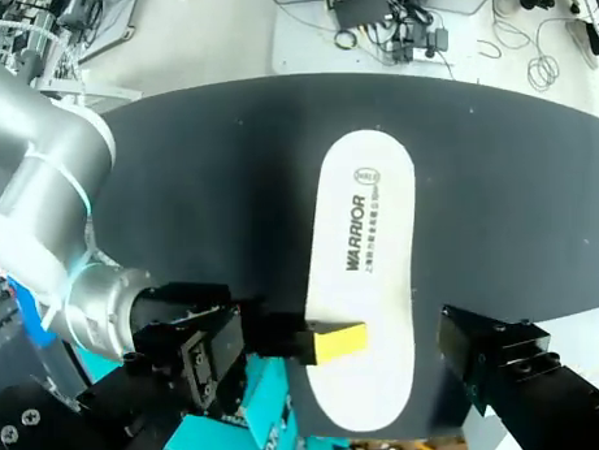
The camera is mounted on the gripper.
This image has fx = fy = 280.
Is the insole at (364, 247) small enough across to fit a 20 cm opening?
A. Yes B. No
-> A
